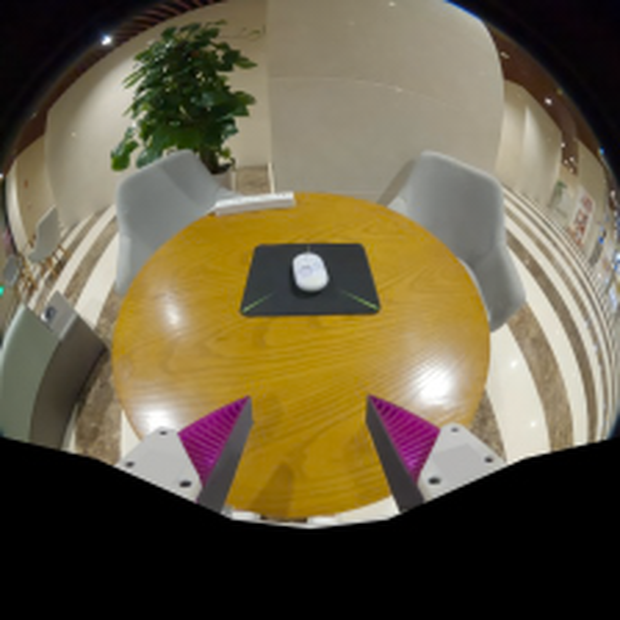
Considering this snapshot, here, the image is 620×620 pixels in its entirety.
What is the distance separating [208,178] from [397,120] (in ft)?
3.27

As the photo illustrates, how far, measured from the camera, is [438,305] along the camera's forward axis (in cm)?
43.1

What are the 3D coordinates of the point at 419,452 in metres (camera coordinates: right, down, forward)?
(0.049, 0.065, 0.087)

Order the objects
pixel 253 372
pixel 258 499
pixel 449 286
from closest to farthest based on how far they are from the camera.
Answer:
pixel 258 499
pixel 253 372
pixel 449 286

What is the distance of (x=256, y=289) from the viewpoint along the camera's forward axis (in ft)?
1.49

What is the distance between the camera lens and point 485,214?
88.3 cm

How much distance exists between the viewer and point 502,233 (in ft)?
2.85

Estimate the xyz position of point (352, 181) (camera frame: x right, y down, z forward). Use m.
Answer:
(0.215, -0.649, 1.098)

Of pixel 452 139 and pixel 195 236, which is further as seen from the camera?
pixel 452 139

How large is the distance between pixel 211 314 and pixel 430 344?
39.3 cm

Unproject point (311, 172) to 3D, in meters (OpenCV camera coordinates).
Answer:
(0.004, -0.652, 1.031)

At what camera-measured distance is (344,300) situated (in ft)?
1.43

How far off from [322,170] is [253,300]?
894 mm

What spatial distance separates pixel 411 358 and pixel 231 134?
4.752 feet

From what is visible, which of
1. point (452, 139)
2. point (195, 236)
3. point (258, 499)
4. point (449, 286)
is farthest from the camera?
point (452, 139)

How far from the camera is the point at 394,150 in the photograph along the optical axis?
976 mm

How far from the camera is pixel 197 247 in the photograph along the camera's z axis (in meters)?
0.55

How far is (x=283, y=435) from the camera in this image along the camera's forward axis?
293mm

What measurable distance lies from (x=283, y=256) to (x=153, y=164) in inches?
40.26

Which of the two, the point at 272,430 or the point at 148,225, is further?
the point at 148,225

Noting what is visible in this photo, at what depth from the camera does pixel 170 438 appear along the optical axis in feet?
0.29

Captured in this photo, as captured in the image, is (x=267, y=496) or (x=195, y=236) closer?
(x=267, y=496)

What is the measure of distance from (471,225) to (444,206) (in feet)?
0.56
